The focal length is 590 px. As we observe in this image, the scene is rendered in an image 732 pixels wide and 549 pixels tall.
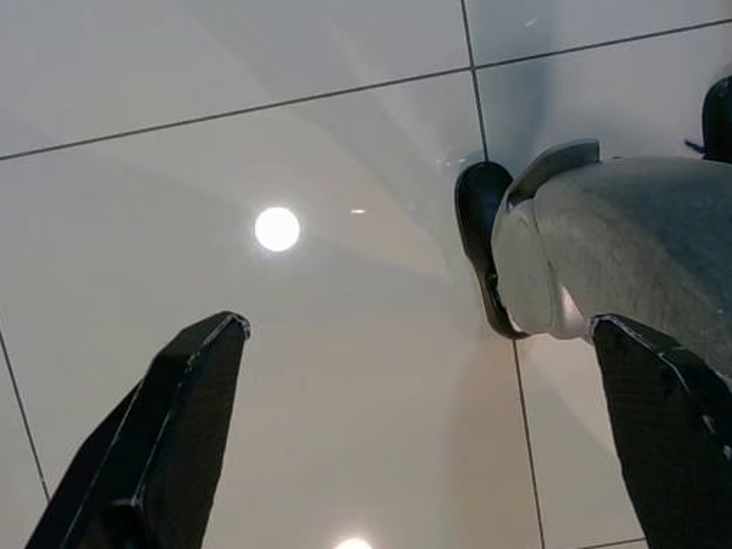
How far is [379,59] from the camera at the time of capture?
58.3 cm

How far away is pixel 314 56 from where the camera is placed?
58.4 centimetres

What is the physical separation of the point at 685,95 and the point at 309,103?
14.96 inches

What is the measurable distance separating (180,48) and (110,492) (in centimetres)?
59.7

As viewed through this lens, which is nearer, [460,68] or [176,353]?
[176,353]

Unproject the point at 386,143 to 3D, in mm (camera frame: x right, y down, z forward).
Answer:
(21, -134, 596)

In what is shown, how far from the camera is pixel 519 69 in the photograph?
0.578 m

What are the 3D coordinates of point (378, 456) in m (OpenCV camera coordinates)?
(0.014, 0.201, 0.654)

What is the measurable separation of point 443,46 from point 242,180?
0.244 meters

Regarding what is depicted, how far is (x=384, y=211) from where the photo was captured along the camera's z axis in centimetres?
60.8

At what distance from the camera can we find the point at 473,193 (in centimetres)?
57.2

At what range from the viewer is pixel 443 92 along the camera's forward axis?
1.922 ft

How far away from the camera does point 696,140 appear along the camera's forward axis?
0.582 metres

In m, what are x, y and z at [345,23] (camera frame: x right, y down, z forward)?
(-0.021, -0.250, 0.577)

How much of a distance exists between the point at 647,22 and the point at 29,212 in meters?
0.662

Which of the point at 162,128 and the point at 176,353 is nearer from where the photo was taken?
the point at 176,353

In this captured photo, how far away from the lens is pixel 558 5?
567 millimetres

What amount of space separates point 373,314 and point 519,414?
197mm

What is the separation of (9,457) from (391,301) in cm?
45.4

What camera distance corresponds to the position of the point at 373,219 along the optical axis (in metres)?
0.610

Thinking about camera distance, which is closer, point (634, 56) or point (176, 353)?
point (176, 353)
